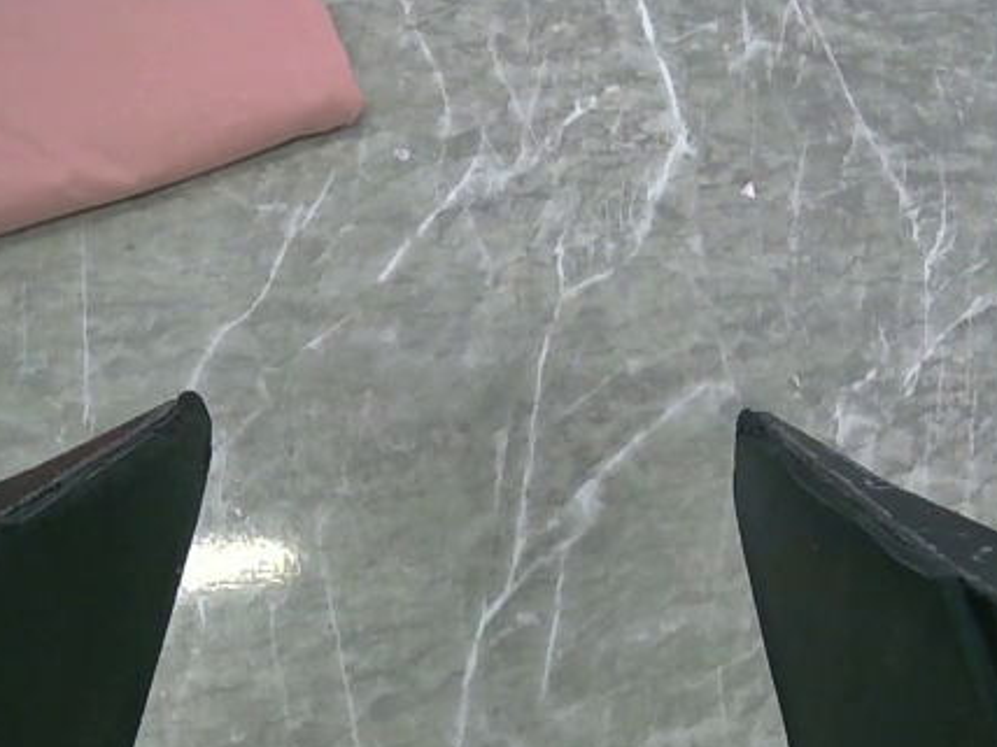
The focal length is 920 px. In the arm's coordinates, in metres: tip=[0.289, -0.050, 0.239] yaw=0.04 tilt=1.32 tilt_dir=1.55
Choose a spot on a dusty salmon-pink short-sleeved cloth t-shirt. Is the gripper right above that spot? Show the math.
Dusty salmon-pink short-sleeved cloth t-shirt: pixel (45, 8)
Going straight down, the gripper lands at: (354, 604)
Gap right in the image ≈ -0.155 m
Gap up in the image ≈ 0.238 m
Image right, in the arm's axes = (cos(yaw), sin(yaw)) = (cos(0.04), sin(0.04)) = (0.999, 0.040)
Image up, in the arm's axes = (-sin(yaw), cos(yaw)) = (-0.040, 0.999)
Move = gap right * image right + gap up * image up = -0.155 * (0.999, 0.040) + 0.238 * (-0.040, 0.999) = (-0.164, 0.232) m
New position = tip + move = (0.289, -0.050) + (-0.164, 0.232) = (0.125, 0.182) m
Distance to move = sqrt((-0.164)^2 + 0.232^2) = 0.284 m
Lined up (within 0.02 m)? 0.284 >= 0.02, so no
